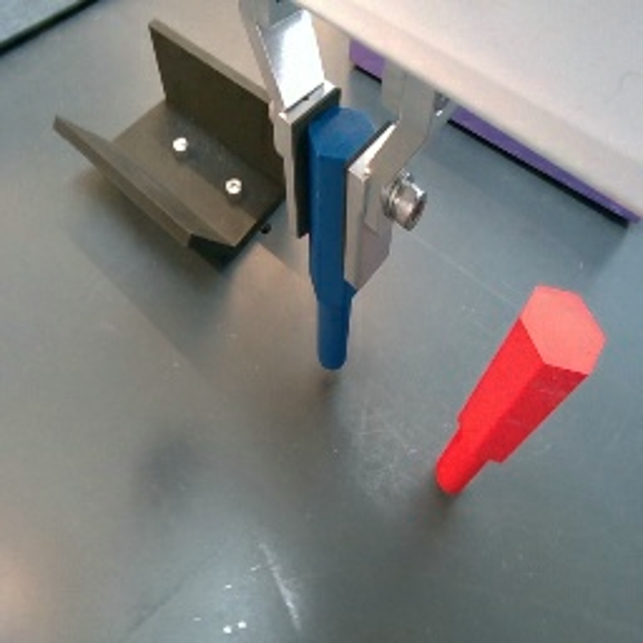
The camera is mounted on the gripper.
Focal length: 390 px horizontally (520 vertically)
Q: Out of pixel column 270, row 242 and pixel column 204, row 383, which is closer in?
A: Pixel column 204, row 383.
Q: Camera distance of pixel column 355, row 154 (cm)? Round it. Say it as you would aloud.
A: Twelve centimetres.
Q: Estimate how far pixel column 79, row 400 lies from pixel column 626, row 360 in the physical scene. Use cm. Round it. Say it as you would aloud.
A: Thirty centimetres.
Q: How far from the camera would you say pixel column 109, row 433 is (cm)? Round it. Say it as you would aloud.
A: Nineteen centimetres.
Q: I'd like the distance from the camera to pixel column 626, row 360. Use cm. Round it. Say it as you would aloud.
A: Twenty-two centimetres.
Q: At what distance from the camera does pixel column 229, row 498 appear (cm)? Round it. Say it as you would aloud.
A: Eighteen centimetres.
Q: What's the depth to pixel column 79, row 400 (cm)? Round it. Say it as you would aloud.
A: Twenty centimetres.
